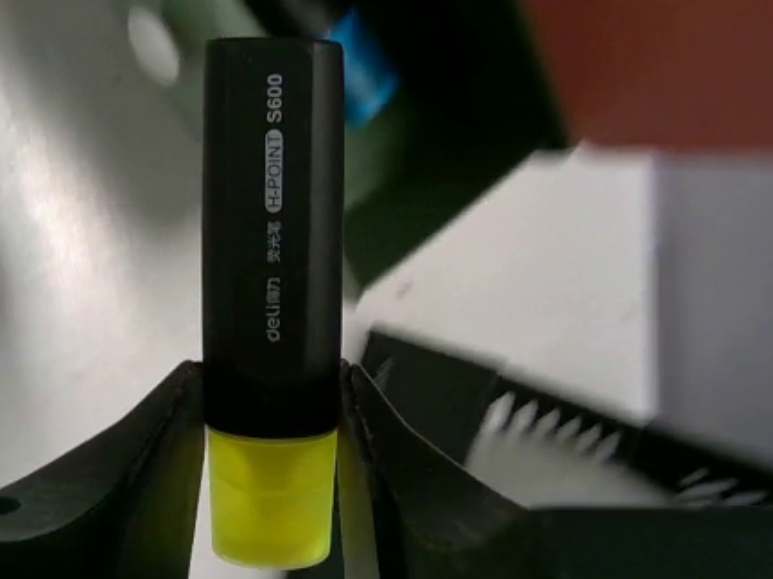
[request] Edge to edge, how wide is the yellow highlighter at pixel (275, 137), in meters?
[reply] 0.025 m
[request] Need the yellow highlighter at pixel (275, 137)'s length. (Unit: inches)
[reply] 3.8 in
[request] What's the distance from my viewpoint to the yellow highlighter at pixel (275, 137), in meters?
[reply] 0.119 m
